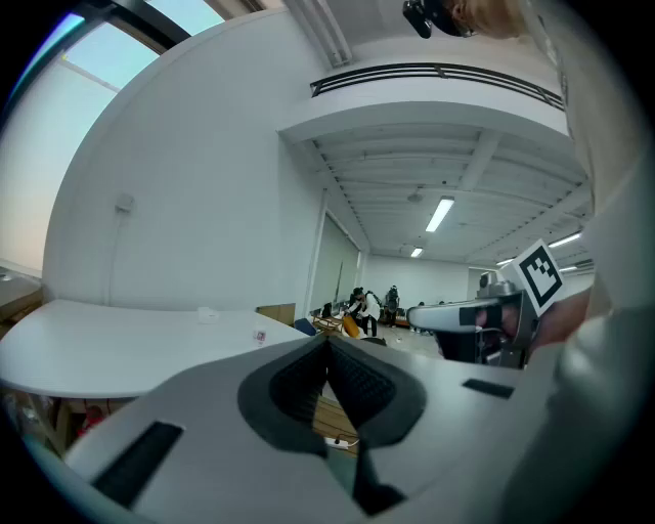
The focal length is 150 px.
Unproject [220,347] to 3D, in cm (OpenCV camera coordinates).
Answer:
(-39.0, 31.4, 45.0)

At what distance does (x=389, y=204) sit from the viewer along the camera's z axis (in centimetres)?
262.6

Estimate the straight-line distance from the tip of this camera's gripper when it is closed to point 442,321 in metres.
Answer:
0.117

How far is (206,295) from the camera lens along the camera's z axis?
0.838 meters

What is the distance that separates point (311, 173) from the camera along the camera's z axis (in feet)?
6.038

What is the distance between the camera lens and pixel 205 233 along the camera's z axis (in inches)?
31.77

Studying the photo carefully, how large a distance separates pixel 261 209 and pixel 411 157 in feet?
5.723

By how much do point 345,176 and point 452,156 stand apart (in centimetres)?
144.9

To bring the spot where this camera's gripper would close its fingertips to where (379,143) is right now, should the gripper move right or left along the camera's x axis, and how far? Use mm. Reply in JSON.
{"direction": "right", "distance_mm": 564}

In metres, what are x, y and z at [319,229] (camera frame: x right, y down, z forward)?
(-0.117, -0.445, 2.153)

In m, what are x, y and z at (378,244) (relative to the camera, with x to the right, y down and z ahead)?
(1.583, -0.540, 4.732)

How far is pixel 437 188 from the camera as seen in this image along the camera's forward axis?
5.935ft

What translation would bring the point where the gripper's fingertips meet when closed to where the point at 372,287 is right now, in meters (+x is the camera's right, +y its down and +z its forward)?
(1.410, 0.787, 4.730)

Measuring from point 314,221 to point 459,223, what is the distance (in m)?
3.011

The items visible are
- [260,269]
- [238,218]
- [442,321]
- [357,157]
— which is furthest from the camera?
[357,157]

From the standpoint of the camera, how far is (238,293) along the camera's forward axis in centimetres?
108.2

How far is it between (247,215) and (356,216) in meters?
2.697

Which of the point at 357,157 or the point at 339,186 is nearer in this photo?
the point at 357,157

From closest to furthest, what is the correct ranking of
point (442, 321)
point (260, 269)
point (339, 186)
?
point (442, 321)
point (260, 269)
point (339, 186)

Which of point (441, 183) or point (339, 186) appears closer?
point (441, 183)

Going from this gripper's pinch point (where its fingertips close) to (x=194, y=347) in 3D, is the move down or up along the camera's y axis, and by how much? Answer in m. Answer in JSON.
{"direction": "down", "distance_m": 0.243}

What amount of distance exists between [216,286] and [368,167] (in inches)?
84.70

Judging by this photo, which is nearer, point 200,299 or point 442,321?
point 442,321

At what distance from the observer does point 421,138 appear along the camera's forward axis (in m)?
1.223

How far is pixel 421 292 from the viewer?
4.562 meters

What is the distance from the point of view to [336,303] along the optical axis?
12.186ft

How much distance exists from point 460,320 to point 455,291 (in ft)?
19.832
